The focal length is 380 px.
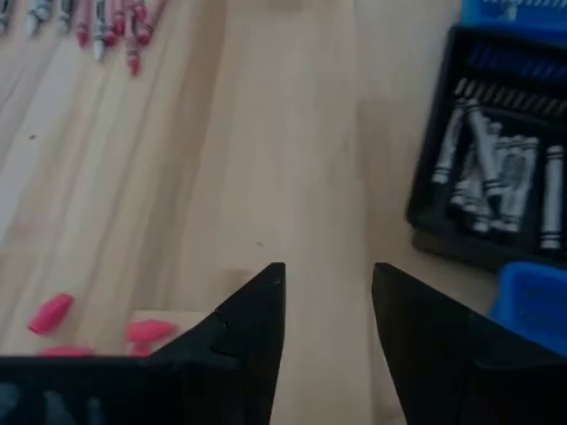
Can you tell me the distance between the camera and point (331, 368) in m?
0.20

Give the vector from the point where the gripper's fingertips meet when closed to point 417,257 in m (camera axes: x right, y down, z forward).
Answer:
(0.066, 0.008, 0.119)

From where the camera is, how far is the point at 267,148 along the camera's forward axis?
273 millimetres

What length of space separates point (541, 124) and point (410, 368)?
0.26 metres

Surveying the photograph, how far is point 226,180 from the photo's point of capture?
263 mm

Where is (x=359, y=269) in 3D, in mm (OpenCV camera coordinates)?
(46, 34, 227)

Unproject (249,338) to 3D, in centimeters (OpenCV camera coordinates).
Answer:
(-0.6, 2.1, 6.4)

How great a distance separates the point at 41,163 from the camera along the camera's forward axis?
0.28 m

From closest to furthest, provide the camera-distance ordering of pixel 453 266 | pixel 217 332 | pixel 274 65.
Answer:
pixel 217 332 < pixel 453 266 < pixel 274 65

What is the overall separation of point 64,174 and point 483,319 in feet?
0.93

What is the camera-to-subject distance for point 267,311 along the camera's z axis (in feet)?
0.24

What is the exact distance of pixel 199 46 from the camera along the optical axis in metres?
0.33

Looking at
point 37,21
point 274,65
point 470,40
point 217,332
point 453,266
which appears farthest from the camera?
point 37,21

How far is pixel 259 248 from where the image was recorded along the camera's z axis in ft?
0.78

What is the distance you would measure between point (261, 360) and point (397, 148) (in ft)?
0.74

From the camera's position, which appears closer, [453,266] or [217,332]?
[217,332]

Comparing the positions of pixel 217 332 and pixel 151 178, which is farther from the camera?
pixel 151 178

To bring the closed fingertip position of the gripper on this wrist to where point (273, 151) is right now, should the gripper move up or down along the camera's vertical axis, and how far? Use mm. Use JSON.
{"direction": "up", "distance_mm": 63}

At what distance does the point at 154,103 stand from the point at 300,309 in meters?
0.20

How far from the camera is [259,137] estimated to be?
278 millimetres

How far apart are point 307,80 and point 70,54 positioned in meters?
0.20

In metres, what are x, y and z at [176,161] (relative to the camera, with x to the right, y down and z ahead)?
(-0.075, -0.036, 0.273)

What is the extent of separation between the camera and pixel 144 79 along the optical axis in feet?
1.02

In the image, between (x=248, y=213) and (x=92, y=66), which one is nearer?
(x=248, y=213)

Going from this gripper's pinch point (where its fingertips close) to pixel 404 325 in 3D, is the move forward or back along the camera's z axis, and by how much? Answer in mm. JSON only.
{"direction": "back", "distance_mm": 27}

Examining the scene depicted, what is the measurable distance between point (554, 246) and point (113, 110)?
31.6 centimetres

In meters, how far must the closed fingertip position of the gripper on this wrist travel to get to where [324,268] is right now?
0.12
